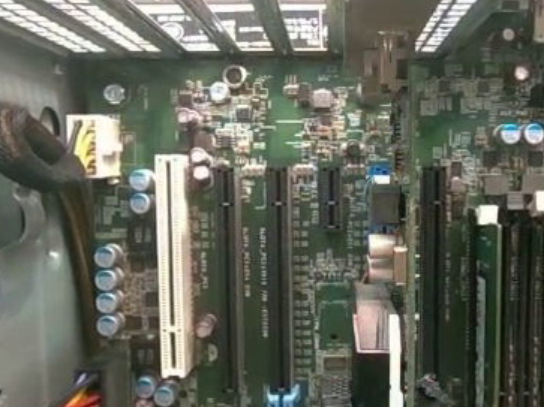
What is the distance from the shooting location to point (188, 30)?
0.657 ft

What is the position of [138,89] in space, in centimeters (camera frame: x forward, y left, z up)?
(24.3, 5.2, 4.5)

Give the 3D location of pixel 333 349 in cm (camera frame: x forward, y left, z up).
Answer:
(24.0, -2.5, -6.0)

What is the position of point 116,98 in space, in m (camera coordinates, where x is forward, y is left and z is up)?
(0.244, 0.061, 0.042)

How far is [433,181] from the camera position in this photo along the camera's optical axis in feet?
0.74

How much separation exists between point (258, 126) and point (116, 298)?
0.288ft

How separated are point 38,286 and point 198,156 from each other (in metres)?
0.07

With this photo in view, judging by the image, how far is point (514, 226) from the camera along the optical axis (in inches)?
8.75

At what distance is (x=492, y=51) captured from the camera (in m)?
0.23

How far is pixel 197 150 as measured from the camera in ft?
0.76

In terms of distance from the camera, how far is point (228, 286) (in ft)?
0.79

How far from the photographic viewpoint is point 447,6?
0.16 m

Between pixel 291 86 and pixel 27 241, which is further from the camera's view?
pixel 291 86

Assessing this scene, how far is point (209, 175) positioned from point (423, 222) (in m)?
0.09

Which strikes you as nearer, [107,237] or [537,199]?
[537,199]

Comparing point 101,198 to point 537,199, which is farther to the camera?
point 101,198

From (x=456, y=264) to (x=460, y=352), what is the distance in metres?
0.04

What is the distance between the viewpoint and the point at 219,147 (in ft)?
0.79

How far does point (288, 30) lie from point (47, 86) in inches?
3.65

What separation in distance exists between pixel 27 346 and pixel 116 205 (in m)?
0.06

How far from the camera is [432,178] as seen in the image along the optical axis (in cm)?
22.5
